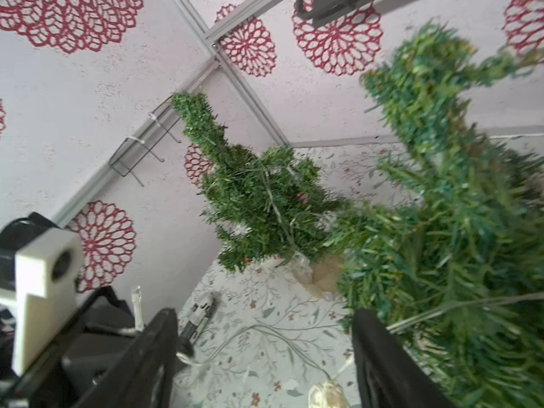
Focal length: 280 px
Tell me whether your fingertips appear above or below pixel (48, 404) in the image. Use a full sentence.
The fingertips appear above pixel (48, 404) in the image.
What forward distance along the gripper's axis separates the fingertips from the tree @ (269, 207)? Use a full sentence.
The fingertips would draw level with the tree @ (269, 207) after a forward move of 10.4 inches.
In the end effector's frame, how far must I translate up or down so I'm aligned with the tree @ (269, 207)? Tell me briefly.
It's 5.3 inches down.
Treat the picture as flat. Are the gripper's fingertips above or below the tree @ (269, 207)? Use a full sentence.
In the picture, the gripper's fingertips are below the tree @ (269, 207).
